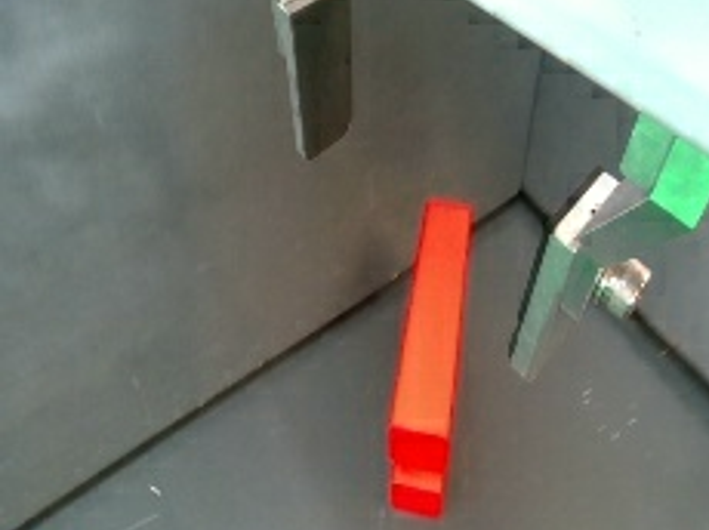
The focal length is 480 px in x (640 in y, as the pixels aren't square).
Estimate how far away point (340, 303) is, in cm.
28.5
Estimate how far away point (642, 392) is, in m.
0.27
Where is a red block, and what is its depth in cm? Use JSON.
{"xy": [420, 426], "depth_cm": 18.7}
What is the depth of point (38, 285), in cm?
22.5
